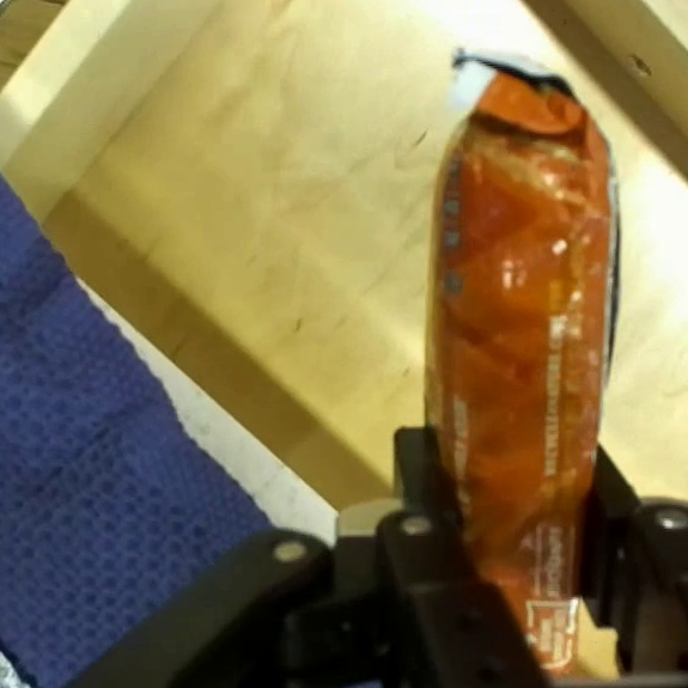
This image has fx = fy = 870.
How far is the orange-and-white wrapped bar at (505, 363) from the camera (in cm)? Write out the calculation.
Physical size ≈ 2.9 cm
Edge pixels: (426, 359), (608, 370)
Size in pixels = √((608 − 426)² + (370 − 359)²) = 182 px
Distance = focal length × physical size / size in pixels = 870 × 2.9 / 182 = 13.9 cm
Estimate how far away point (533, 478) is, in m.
0.142
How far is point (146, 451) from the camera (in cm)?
20.7
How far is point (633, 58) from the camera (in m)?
0.288
